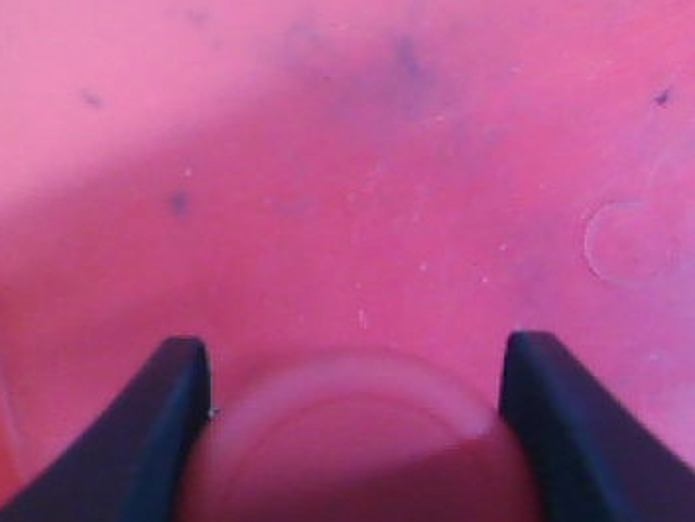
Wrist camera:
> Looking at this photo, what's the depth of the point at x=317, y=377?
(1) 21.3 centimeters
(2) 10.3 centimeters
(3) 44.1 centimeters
2
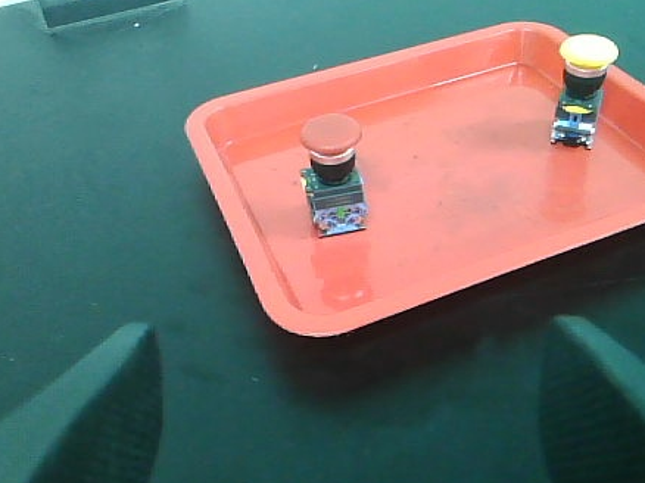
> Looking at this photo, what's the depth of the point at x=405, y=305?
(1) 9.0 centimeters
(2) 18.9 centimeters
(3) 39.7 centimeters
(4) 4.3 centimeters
3
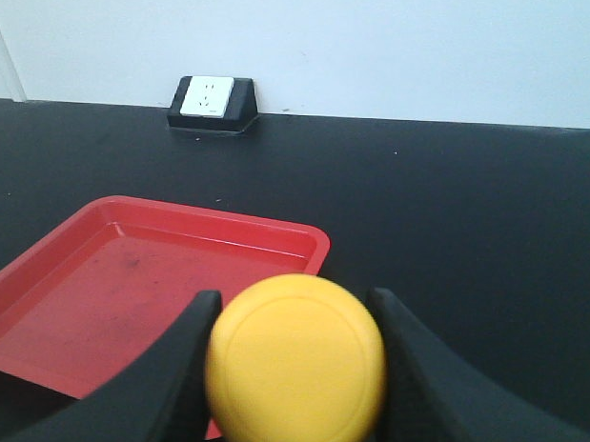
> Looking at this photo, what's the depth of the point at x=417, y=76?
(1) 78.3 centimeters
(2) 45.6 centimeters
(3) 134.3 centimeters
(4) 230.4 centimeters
1
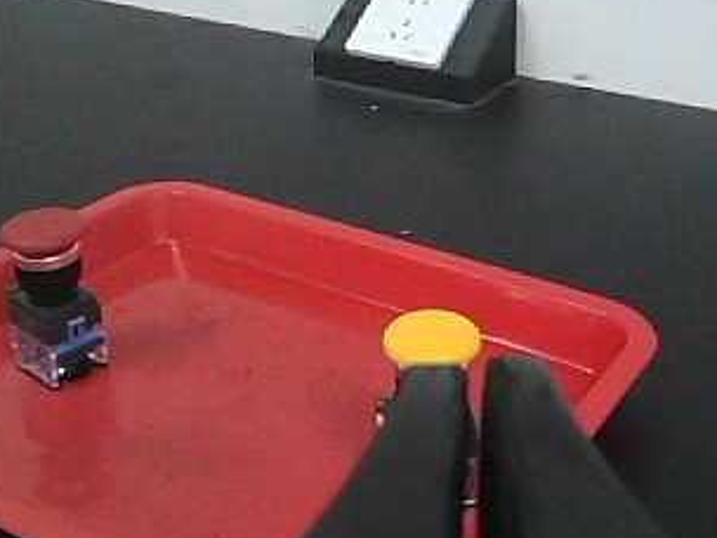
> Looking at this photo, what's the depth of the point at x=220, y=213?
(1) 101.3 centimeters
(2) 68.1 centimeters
2
